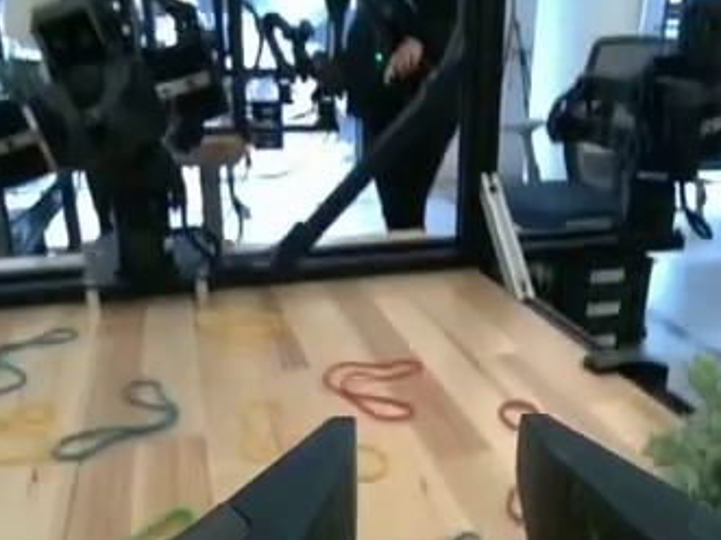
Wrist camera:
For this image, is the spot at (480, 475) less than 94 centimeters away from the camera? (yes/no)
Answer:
Yes.
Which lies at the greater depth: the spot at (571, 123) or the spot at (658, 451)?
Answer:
The spot at (571, 123).
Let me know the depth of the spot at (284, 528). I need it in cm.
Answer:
About 6.7 centimeters.
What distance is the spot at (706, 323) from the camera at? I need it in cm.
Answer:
About 278.7 centimeters.
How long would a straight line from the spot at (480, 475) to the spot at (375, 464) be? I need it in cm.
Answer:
About 6.4 centimeters.
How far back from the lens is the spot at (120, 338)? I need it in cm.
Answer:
About 62.6 centimeters.
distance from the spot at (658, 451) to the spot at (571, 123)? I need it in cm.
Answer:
About 81.3 centimeters.
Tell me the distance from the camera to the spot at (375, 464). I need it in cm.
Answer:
About 42.9 centimeters.
